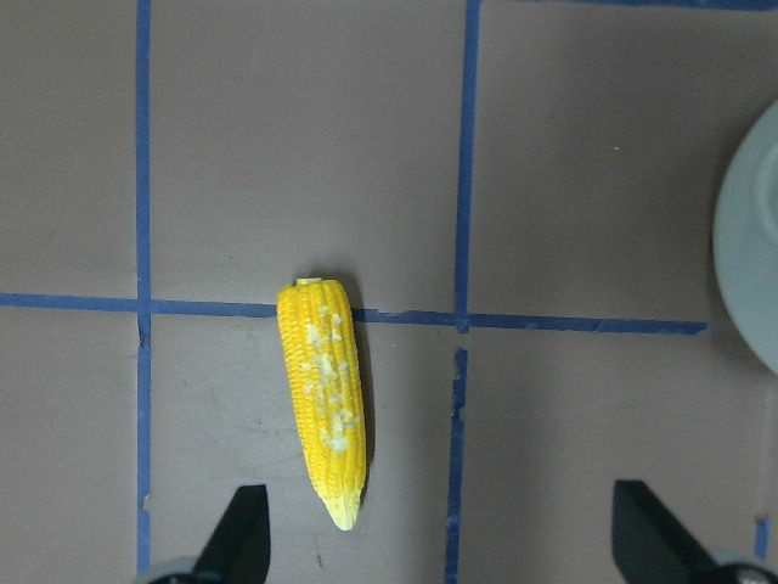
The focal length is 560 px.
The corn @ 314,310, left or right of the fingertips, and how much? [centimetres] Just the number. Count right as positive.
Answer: -6.7
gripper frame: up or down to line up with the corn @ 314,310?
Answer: up
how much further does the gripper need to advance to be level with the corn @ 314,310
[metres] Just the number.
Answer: 0.222
